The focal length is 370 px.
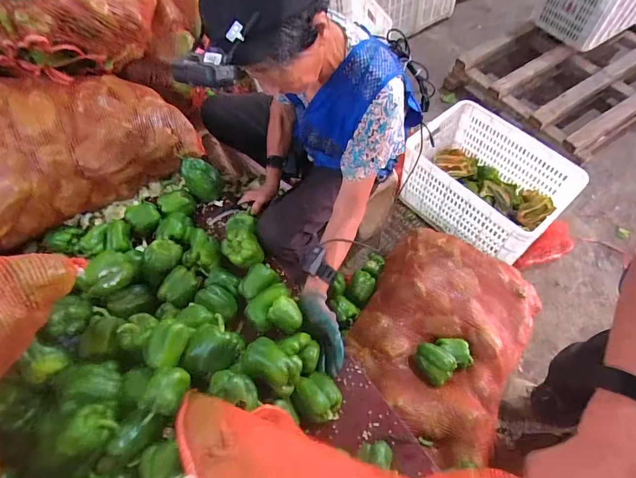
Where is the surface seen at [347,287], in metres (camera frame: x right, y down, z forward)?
(0.105, 0.165, 1.235)

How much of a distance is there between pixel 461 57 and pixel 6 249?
1.757m

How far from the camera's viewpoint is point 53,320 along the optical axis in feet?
2.508

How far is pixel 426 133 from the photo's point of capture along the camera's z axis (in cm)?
129.7

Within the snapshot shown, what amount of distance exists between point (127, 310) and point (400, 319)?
2.268 feet

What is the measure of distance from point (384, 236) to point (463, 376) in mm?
607

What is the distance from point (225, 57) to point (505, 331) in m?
0.966

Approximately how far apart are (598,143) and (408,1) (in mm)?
1050

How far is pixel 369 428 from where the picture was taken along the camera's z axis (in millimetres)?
764

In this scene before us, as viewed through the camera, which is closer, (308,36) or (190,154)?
(308,36)

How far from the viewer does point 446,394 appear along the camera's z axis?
903 mm

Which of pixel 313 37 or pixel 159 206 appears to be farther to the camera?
pixel 159 206

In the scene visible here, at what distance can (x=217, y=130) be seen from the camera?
131.2 centimetres

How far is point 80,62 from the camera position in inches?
39.79

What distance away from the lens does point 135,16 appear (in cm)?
101.8

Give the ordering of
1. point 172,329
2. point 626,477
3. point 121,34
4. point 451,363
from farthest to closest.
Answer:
point 121,34, point 451,363, point 172,329, point 626,477

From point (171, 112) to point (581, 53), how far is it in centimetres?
176.5

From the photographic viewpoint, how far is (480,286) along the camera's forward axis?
1.071 m

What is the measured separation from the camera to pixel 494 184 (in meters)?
1.331

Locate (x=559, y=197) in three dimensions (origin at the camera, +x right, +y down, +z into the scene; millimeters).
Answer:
(822, -140, 1188)

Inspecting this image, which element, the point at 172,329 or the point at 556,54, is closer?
the point at 172,329

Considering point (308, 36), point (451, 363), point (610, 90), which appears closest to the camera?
point (308, 36)

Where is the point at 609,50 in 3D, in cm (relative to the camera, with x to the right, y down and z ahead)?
(139.0, -89.5, 165.9)
